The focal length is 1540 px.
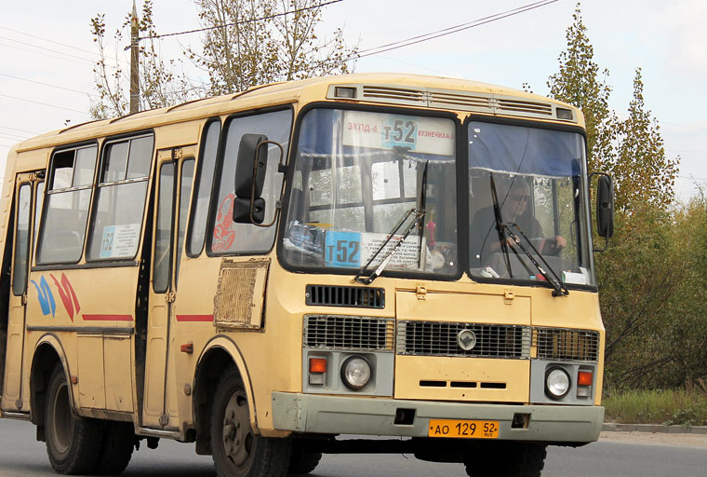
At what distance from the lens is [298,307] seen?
11.2m

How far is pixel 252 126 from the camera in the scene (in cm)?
1242

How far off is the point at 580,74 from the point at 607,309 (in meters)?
4.60

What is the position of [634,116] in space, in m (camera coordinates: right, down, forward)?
(5.96, -2.57, 32.86)

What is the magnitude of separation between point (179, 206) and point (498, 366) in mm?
3352

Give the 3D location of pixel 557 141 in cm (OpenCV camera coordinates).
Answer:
(165, -78, 1250)

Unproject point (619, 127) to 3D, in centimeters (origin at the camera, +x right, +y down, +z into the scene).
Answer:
(540, -226, 3152)

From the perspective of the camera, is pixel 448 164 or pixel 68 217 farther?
pixel 68 217

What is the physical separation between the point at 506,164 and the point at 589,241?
97 centimetres

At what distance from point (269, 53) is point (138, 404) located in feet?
66.1

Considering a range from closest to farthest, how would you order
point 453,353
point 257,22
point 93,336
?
1. point 453,353
2. point 93,336
3. point 257,22

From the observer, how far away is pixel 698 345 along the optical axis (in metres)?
28.2

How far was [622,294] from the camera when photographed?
96.6 ft

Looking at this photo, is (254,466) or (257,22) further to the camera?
(257,22)

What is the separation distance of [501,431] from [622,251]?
18064 mm

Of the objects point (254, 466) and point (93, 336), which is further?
point (93, 336)

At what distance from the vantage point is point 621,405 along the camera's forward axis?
80.8ft

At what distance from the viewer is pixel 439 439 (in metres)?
12.3

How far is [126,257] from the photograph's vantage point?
46.2 ft

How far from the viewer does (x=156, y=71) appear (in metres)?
35.4

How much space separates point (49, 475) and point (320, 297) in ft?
17.1

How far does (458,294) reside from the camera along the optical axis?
11583 millimetres

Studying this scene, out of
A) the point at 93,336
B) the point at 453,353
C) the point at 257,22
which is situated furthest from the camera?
the point at 257,22
